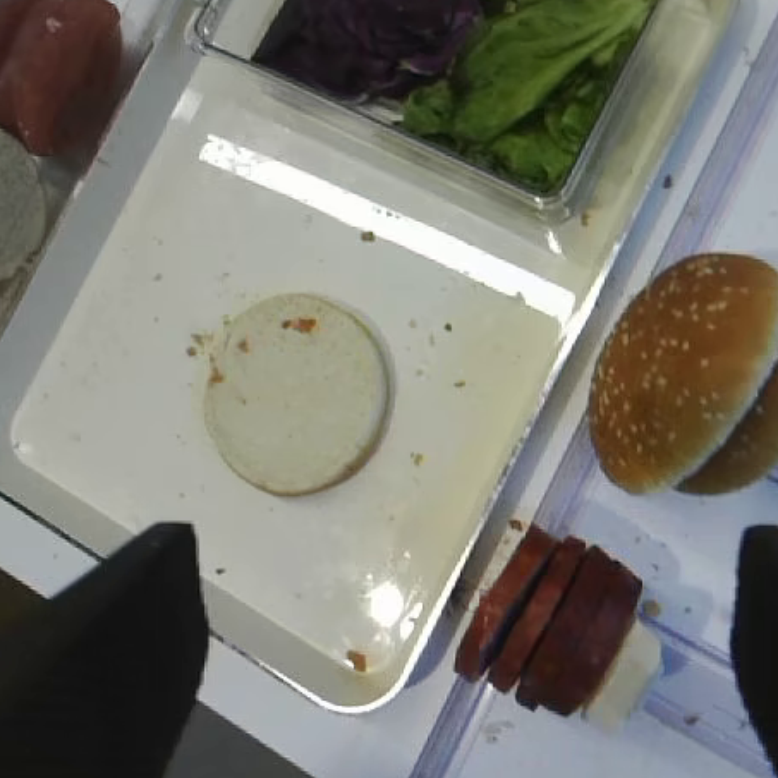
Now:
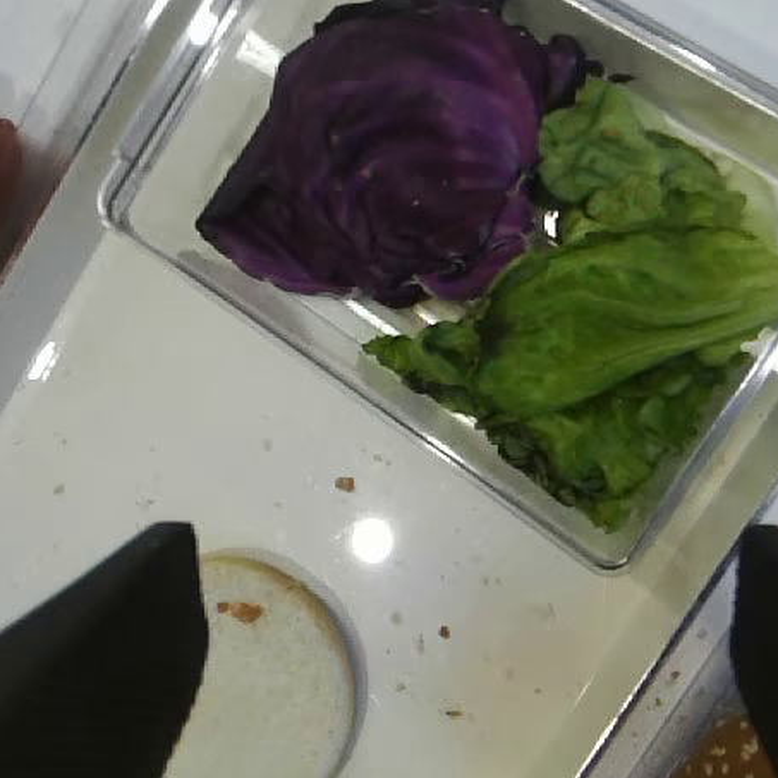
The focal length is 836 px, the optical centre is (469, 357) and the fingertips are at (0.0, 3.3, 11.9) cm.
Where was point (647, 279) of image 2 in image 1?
[554, 20]
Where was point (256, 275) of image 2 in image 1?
[299, 85]
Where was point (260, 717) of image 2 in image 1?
[319, 396]
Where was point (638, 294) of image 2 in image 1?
[550, 29]
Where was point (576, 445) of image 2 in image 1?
[524, 154]
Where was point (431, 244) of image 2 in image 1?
[413, 29]
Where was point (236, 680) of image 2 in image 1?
[299, 375]
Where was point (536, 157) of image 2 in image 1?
out of view
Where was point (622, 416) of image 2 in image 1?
[552, 127]
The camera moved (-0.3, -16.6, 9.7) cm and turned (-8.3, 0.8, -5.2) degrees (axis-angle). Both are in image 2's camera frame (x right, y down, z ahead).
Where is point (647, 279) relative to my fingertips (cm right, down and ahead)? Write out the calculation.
Same point in image 1: (554, 20)
Lens distortion: small
With the camera's turn undone = (554, 20) rotated by (8.3, -0.8, 5.2) degrees = (586, -120)
Parallax in y = -120 − 279 = -399 px
Pixels from centre = -120 − 357 = -477 px
Depth = (focal length × move down − pixels from centre × move ahead) ÷ parallax = (836 × (-16.6) − (-477) × 9.7) ÷ (-399) = (-13877.6 − (-4626.9)) ÷ (-399) = -9250.7 ÷ (-399) = 23.2 cm
Right of the camera = (x − centre x) × depth ÷ focal length = (647 − 469) × 23.2 ÷ 836 = 4.9 cm
Down from the camera = (y − centre y) × depth ÷ focal length = (279 − 357) × 23.2 ÷ 836 = -2.2 cm
From the fingertips = (right, down, depth) − fingertips = (4.9, -2.2, 23.2) − (0.0, 3.3, 11.9) = (4.9, -5.5, 11.3) cm
Would the fingertips close on that exact spot? no
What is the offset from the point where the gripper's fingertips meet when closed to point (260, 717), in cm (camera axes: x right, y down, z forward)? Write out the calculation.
Same point in image 1: (319, 396)
Lens distortion: small
With the camera's turn undone = (319, 396) rotated by (8.3, -0.8, 5.2) degrees = (309, 260)
Parallax in y = 260 − 717 = -457 px
Pixels from centre = 260 − 357 = -97 px
Depth = (focal length × move down − pixels from centre × move ahead) ÷ parallax = (836 × (-16.6) − (-97) × 9.7) ÷ (-457) = (-13877.6 − (-940.9)) ÷ (-457) = -12936.7 ÷ (-457) = 28.3 cm
Right of the camera = (x − centre x) × depth ÷ focal length = (260 − 469) × 28.3 ÷ 836 = -7.1 cm
Down from the camera = (y − centre y) × depth ÷ focal length = (717 − 357) × 28.3 ÷ 836 = 12.2 cm
From the fingertips = (right, down, depth) − fingertips = (-7.1, 12.2, 28.3) − (0.0, 3.3, 11.9) = (-7.1, 8.9, 16.4) cm
Would the fingertips close on that exact spot? no
